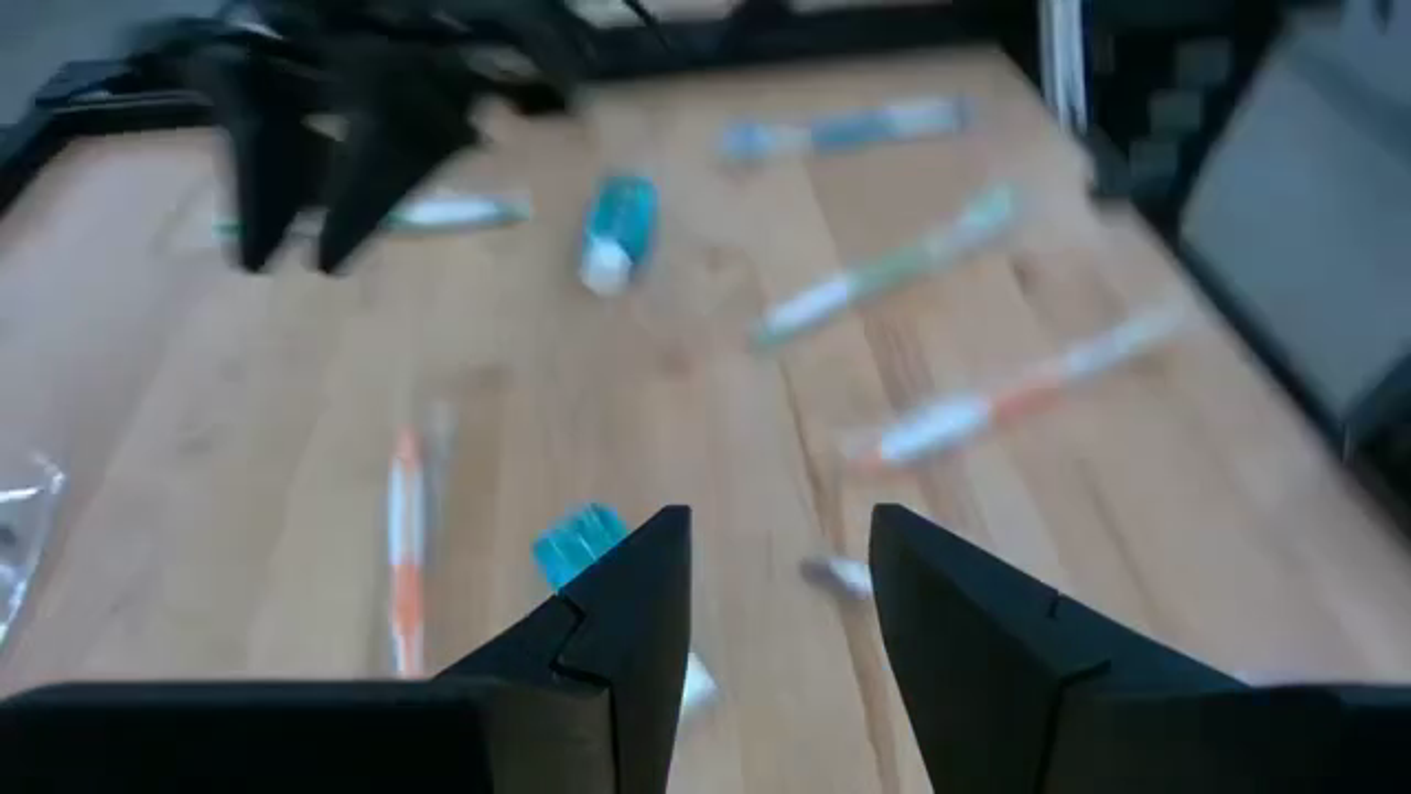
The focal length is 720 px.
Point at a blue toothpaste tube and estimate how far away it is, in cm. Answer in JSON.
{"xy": [929, 117], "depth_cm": 49.3}
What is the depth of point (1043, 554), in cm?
29.0
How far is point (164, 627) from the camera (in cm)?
28.6
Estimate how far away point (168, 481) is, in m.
0.332
